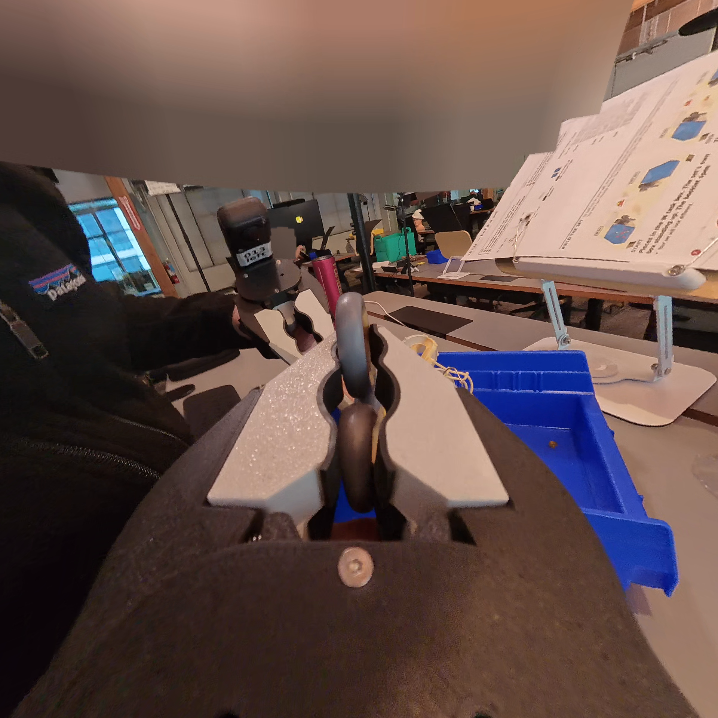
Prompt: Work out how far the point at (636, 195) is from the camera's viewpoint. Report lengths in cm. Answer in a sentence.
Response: The camera is separated from the point at (636, 195) by 35.3 cm.

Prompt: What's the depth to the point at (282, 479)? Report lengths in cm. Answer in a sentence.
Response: From where the picture was taken, the point at (282, 479) is about 6.7 cm away.

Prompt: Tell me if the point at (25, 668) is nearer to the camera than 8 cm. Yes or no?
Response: No.

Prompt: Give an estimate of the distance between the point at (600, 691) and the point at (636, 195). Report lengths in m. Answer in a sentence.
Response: The point at (636, 195) lies at a distance from the point at (600, 691) of about 0.491 m.

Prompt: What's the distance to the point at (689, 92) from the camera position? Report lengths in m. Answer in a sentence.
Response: The point at (689, 92) appears at a camera distance of 0.357 m.

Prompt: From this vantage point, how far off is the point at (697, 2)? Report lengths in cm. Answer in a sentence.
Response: The distance between the lens and the point at (697, 2) is 409.4 cm.

